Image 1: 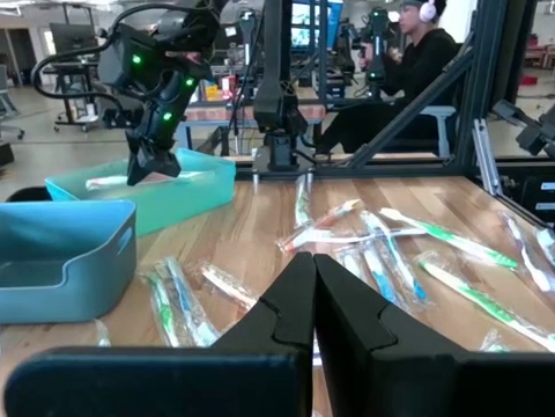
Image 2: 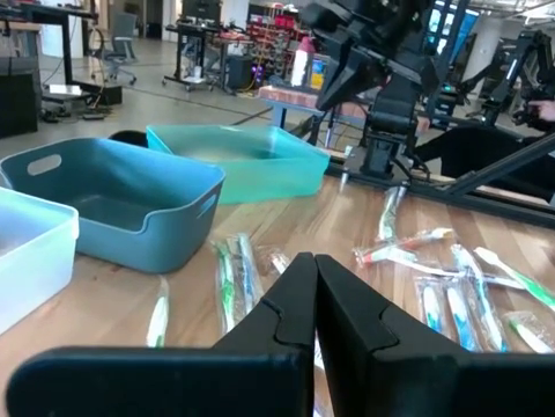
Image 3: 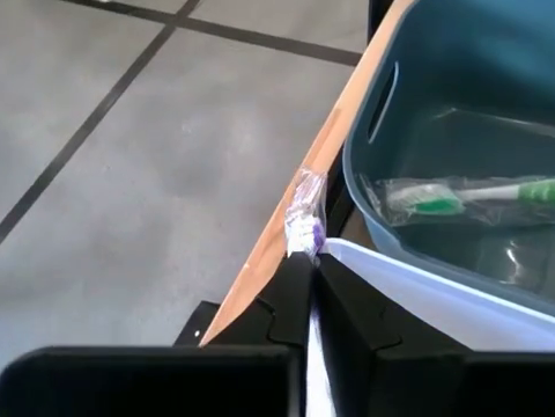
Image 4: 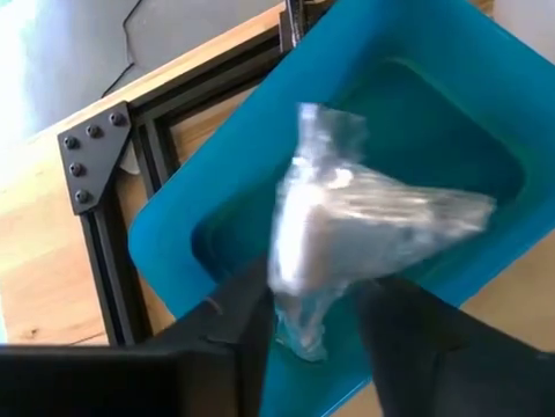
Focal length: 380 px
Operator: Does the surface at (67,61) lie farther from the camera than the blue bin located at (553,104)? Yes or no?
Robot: Yes.
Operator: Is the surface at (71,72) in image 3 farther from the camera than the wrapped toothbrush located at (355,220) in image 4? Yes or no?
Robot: Yes.
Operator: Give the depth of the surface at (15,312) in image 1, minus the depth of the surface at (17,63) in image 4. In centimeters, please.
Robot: -117.7 cm.
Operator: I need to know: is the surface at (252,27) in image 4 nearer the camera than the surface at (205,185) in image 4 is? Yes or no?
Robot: No.
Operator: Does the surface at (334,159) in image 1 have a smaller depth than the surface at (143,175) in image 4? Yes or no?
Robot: No.
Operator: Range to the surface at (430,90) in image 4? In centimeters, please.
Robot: Roughly 19.8 cm.
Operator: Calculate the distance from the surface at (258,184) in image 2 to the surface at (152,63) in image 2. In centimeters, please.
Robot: Roughly 550.6 cm.
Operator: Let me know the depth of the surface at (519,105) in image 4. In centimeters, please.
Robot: Roughly 15.9 cm.
